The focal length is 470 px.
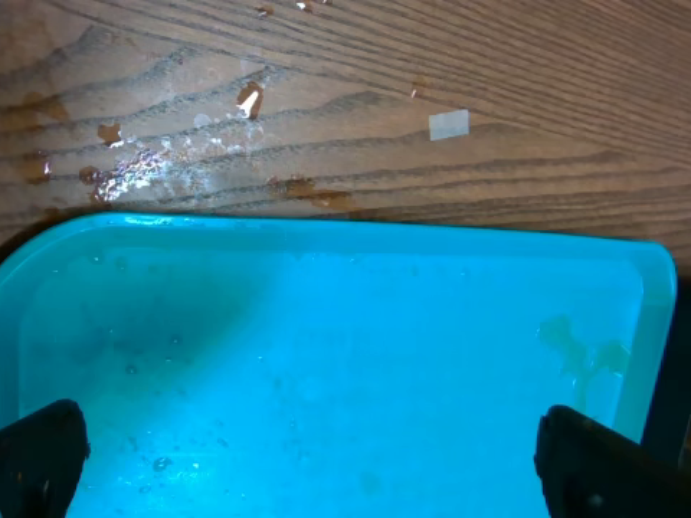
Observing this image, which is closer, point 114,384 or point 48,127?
point 48,127

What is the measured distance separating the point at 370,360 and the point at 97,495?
0.135m

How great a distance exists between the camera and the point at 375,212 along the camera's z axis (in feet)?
0.741

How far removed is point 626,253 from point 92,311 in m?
0.315

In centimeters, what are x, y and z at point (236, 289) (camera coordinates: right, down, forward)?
(-4.6, 1.3, 19.6)

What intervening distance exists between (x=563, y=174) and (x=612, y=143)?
0.047m

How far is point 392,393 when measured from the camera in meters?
0.250

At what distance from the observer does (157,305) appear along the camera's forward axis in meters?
0.180

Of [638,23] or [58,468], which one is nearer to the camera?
[58,468]

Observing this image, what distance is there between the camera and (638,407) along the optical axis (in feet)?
1.156

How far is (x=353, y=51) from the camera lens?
20.4 cm

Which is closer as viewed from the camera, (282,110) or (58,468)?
(58,468)

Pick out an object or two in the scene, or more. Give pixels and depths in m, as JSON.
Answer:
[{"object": "small white scrap", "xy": [449, 125], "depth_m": 0.238}, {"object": "turquoise tray", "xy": [324, 330], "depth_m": 0.221}]

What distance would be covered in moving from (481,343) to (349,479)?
0.107 meters

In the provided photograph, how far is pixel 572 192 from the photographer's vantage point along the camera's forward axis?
0.969ft

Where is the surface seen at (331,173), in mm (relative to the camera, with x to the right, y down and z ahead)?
(-7, -38, 210)

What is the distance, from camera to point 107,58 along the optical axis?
0.515ft

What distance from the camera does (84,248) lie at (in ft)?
0.520
